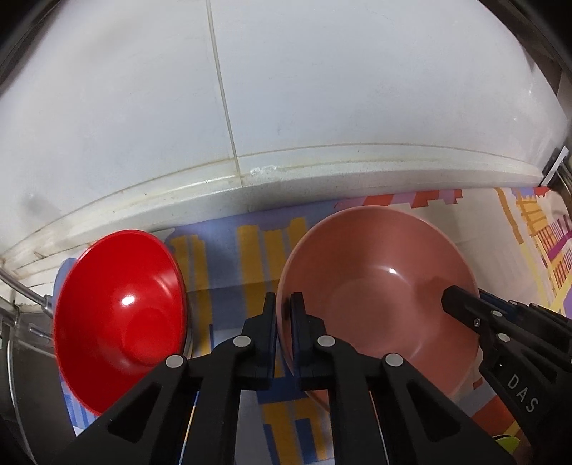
1. depth from camera for the pink bowl located at <375, 285>
Measure in cm. Digits only.
14.2
2. Not the pixel distance, the real one: how far is the bench located at <228, 264> from the point at <281, 124>, in cm? Digits only.
11.1
3. Is the bench located at <228, 264> more distant from the camera than 7.1 cm? Return a boolean.
True
4. Give me the depth of the white tiled wall located at <321, 88>. Measure in cm. Digits only.
11.9
5. Estimate the distance between the camera and the point at <281, 124>. Measure in cm. Digits only.
13.9
6. Distance of the point at <429, 191> from the lens, in cm? Digits only.
19.3
